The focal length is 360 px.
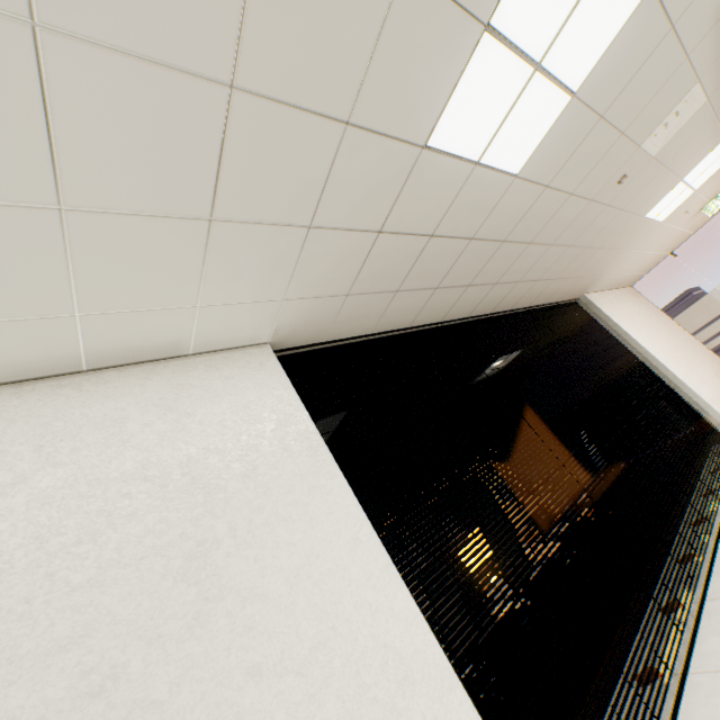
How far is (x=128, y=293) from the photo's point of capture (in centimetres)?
160

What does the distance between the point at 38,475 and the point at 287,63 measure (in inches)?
72.3

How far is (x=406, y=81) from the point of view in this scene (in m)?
1.52

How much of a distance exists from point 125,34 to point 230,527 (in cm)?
177

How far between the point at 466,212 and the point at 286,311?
1.41 m

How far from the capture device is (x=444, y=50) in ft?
4.95

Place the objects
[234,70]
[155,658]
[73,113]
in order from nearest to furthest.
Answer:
[73,113] → [234,70] → [155,658]

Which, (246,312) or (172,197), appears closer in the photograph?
(172,197)

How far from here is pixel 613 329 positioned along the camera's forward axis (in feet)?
19.7

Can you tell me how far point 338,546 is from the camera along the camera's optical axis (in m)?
1.77

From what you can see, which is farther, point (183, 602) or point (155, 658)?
point (183, 602)

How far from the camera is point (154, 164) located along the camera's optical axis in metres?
1.26

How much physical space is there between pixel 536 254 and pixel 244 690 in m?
4.04

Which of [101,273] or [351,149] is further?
[351,149]

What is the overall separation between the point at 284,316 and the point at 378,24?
1.48 meters

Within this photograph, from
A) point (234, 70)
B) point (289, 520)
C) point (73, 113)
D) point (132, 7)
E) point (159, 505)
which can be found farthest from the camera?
point (289, 520)

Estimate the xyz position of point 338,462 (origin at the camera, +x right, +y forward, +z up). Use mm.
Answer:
(-139, 2283, -653)

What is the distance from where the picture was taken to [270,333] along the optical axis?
237 centimetres

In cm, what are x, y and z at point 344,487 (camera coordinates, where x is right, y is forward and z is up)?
(-8, 199, -70)

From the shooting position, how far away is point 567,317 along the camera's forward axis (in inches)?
223

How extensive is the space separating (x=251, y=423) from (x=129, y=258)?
993mm

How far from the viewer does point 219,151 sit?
134cm

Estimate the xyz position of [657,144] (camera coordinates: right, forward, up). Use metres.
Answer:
(2.70, 3.26, 1.95)
